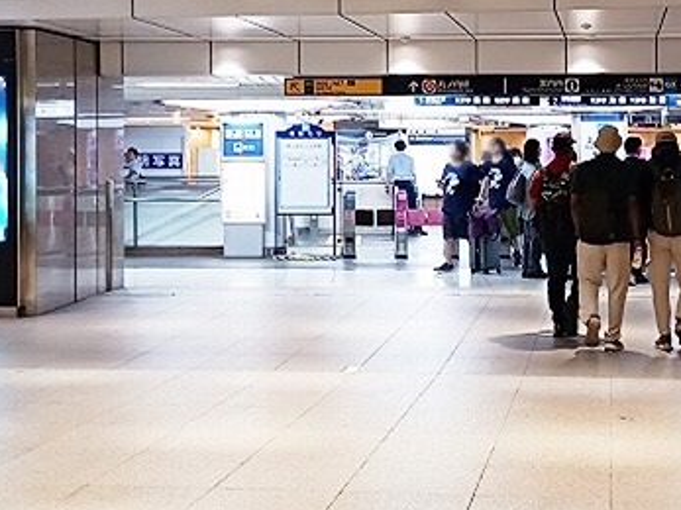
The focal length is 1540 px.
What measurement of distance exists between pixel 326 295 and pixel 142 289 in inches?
88.8

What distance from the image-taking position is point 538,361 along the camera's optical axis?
1086 centimetres

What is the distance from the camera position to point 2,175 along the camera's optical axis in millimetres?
14437

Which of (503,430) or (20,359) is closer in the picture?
(503,430)

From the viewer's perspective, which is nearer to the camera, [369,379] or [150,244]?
[369,379]

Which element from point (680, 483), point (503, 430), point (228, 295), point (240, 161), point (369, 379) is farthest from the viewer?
point (240, 161)

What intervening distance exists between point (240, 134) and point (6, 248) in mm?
8932

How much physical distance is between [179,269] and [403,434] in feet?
43.4

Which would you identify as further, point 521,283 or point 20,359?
point 521,283

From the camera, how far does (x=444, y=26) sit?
15.5 meters

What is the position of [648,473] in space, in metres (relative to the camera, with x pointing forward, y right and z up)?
(6.89, 1.37, -0.98)

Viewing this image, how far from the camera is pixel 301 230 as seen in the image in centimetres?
2564

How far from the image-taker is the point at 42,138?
14.7m

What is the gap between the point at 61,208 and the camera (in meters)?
15.3

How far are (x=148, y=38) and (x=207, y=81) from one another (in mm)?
5875

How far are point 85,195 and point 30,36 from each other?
2134 mm

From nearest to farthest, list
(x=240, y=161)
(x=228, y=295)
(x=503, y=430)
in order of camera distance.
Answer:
1. (x=503, y=430)
2. (x=228, y=295)
3. (x=240, y=161)

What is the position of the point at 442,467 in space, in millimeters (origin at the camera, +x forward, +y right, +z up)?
(7070, 466, -971)

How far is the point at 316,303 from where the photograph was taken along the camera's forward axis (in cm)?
1570

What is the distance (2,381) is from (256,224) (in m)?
13.6

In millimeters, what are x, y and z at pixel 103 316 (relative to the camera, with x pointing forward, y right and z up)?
(14311, -2189, -569)

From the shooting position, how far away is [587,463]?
23.3ft

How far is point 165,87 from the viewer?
2397 cm
